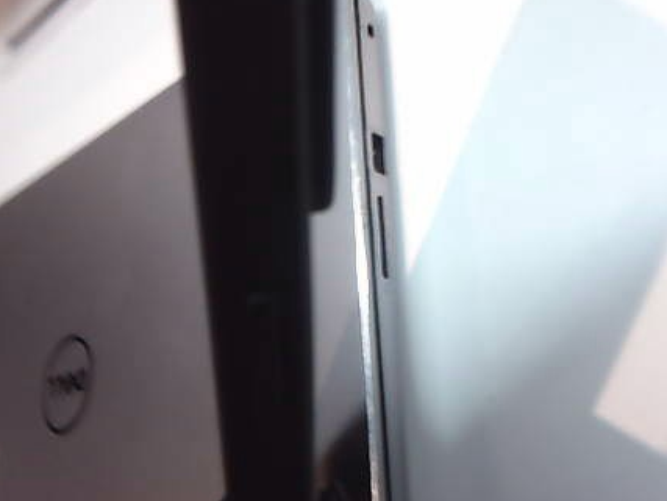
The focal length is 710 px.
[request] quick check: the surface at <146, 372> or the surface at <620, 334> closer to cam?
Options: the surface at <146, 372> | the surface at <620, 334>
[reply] the surface at <620, 334>
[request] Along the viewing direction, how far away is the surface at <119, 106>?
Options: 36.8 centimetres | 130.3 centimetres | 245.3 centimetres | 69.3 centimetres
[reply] 36.8 centimetres
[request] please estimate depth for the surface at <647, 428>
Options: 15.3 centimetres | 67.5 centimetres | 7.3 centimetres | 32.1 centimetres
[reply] 15.3 centimetres
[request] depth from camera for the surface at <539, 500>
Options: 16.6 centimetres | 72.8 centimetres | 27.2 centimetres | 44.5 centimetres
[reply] 16.6 centimetres
